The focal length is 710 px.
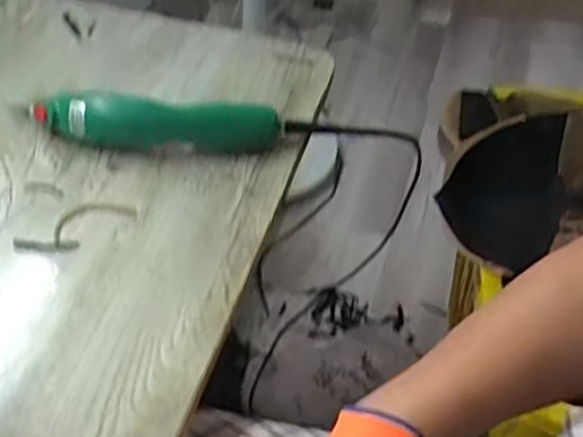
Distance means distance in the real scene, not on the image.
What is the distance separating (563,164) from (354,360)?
0.380 metres

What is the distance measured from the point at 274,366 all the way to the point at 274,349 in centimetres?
3.8

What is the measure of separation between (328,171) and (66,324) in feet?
3.205

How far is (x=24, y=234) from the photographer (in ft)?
1.809

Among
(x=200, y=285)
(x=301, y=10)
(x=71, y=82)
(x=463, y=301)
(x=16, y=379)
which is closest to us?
(x=16, y=379)

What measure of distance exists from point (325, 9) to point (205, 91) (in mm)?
1484

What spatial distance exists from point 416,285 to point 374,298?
93mm

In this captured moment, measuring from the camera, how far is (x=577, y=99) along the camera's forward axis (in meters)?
0.950

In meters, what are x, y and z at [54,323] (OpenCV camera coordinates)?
(-0.166, 0.074, 0.493)

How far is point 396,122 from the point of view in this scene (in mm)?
2057

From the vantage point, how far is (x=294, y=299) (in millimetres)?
1194

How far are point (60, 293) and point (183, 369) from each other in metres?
0.115

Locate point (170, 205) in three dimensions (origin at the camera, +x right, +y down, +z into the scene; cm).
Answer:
(-10.0, -1.1, 58.2)

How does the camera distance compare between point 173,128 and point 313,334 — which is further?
point 313,334

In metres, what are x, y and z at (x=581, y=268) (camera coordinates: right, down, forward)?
(0.161, 0.028, 0.401)

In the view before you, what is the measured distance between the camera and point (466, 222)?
80.9cm

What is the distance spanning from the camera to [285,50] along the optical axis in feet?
2.489

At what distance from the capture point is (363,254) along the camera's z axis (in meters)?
1.302

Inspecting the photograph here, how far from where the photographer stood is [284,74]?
0.720 meters

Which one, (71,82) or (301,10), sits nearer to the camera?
(71,82)

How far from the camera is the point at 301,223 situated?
1.258 meters

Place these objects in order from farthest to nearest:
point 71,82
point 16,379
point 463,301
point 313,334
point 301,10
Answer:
1. point 301,10
2. point 313,334
3. point 463,301
4. point 71,82
5. point 16,379

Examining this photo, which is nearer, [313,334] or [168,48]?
[168,48]
